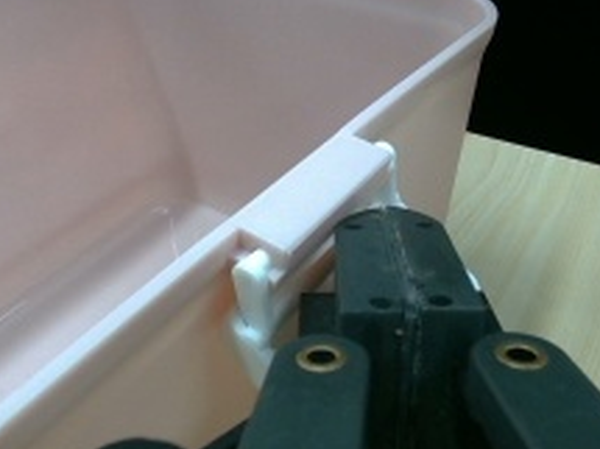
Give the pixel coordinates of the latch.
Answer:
(308, 210)

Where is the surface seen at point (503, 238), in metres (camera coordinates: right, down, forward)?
(0.096, 0.007, 0.281)

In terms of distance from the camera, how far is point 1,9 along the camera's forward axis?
0.728 ft

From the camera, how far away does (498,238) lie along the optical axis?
0.923ft

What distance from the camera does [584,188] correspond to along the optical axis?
31.0 centimetres

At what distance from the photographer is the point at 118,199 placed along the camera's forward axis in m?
0.29

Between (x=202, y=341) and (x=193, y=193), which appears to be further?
(x=193, y=193)

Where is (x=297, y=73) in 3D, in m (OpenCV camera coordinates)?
(-0.001, -0.059, 0.237)

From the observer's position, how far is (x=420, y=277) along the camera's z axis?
0.273ft

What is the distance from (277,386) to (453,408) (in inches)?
1.03

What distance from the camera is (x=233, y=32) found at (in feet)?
0.74

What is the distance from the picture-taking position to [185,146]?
293 millimetres

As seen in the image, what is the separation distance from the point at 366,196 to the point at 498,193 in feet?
0.73

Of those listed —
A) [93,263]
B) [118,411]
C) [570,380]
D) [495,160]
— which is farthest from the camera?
[495,160]

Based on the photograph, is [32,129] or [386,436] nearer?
[386,436]

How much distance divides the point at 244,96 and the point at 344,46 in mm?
51

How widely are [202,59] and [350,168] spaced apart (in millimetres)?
156

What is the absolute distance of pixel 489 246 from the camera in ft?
0.91
